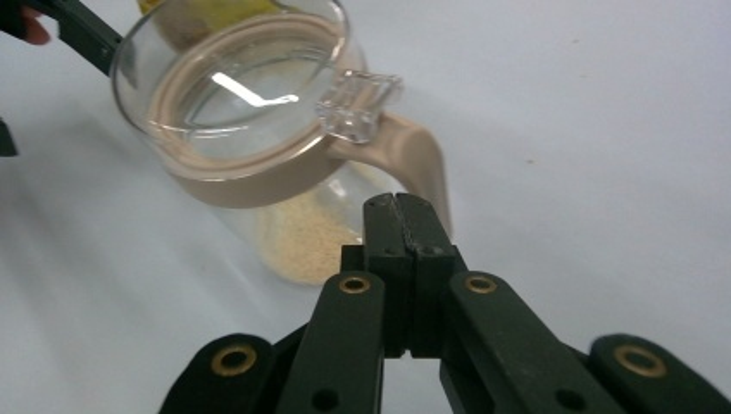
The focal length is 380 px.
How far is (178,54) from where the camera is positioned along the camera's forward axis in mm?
145

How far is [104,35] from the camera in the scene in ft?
0.588

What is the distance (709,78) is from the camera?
204 millimetres

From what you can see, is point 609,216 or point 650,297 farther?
point 609,216

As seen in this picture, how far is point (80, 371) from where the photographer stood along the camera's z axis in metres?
0.187

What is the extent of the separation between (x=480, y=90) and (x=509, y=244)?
10.5cm

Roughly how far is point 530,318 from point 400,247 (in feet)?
0.091

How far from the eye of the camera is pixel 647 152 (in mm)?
188

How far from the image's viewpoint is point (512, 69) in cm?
23.6

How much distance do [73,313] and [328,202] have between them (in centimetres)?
15.4

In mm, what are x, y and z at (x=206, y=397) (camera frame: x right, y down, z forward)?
(-21, 25, 48)

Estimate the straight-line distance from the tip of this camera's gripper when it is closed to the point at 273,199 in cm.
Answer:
3.9

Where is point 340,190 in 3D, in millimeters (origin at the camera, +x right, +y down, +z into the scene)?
(-14, -9, 213)

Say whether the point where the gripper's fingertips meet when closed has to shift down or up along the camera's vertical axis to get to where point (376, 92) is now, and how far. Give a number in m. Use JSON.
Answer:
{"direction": "up", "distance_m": 0.037}

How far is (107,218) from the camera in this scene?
0.238 metres

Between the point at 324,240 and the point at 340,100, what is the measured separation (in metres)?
0.106

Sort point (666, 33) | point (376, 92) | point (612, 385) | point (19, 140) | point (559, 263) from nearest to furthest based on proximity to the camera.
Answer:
1. point (612, 385)
2. point (376, 92)
3. point (559, 263)
4. point (666, 33)
5. point (19, 140)

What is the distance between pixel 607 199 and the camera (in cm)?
17.9

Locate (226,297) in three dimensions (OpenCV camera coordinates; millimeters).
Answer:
(-71, 47, 192)

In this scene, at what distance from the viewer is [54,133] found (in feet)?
0.970

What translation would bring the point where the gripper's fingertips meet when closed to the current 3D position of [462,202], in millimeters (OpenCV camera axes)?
(42, -9, 81)

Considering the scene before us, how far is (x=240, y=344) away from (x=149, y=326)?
0.168 metres

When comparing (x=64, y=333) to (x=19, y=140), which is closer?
(x=64, y=333)

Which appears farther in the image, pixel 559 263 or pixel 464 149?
pixel 464 149

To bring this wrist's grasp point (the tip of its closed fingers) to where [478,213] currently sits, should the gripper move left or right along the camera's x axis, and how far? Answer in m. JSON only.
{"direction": "right", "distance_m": 0.048}

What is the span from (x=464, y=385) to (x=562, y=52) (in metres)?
0.238

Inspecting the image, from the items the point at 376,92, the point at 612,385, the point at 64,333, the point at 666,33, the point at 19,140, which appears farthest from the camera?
the point at 19,140
